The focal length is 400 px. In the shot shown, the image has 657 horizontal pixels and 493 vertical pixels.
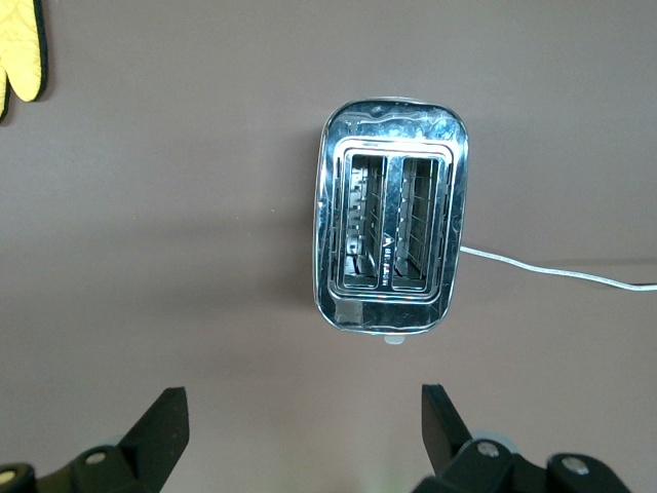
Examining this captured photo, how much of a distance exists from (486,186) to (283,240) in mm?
309

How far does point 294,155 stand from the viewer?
22.55 inches

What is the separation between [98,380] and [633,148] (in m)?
0.897

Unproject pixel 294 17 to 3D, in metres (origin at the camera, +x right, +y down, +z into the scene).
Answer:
(-0.050, -0.313, 0.537)

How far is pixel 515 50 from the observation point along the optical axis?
0.544 metres

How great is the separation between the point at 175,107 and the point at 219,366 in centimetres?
39.9

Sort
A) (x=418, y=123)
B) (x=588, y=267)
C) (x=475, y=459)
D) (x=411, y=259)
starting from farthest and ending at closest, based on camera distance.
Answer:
(x=588, y=267)
(x=411, y=259)
(x=418, y=123)
(x=475, y=459)

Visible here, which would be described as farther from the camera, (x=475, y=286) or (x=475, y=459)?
(x=475, y=286)

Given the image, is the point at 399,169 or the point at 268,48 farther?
the point at 268,48

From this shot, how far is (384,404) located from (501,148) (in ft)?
1.434

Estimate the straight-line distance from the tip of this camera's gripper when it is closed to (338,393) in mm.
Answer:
515

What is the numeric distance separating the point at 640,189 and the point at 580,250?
12.0 cm

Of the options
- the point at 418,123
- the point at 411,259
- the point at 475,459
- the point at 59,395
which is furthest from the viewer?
the point at 59,395

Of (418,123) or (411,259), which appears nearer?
(418,123)

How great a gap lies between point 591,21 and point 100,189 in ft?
2.407

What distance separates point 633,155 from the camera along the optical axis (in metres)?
0.571

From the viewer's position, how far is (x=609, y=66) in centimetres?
54.8

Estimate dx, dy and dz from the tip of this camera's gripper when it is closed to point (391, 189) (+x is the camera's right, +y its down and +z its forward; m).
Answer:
(0.072, -0.119, 0.240)

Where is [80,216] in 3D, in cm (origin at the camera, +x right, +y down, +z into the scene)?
(-37.6, -4.8, 59.1)

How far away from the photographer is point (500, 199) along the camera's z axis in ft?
1.915

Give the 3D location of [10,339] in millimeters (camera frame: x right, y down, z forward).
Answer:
(-511, 146, 629)

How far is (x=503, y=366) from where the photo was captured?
0.635 meters

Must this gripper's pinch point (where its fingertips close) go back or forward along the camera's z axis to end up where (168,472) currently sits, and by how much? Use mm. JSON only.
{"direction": "back", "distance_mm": 31}

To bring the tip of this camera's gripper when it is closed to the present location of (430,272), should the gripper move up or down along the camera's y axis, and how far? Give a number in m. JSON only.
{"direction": "up", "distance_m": 0.033}

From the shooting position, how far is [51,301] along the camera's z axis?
2.023 feet

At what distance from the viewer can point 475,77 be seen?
21.71 inches

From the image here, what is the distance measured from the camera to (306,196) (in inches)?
23.00
